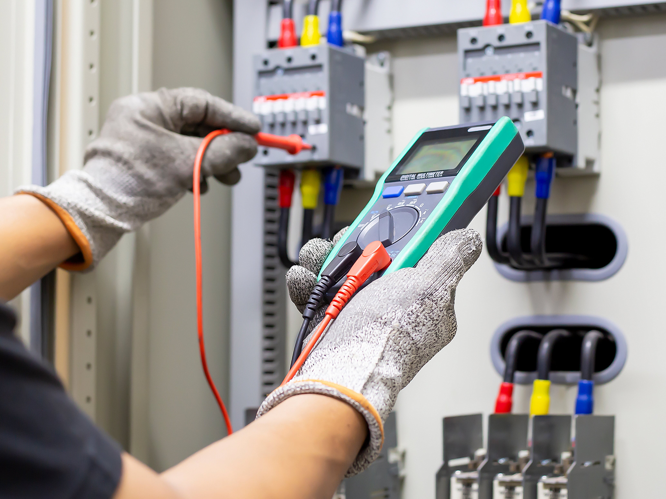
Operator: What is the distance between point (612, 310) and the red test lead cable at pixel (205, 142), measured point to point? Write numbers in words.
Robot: forty-four centimetres
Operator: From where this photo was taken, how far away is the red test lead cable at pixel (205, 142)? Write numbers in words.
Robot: one hundred twenty-seven centimetres
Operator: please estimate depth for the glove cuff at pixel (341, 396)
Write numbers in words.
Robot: eighty-seven centimetres
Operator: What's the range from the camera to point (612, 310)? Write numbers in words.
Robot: one hundred thirty-four centimetres
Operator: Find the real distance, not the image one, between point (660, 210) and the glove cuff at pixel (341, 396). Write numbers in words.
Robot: fifty-six centimetres
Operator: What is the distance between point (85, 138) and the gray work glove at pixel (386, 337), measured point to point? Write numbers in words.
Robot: fifty centimetres
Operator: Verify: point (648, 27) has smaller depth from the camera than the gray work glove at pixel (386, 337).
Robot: no
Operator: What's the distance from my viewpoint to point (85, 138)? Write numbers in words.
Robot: one hundred twenty-nine centimetres
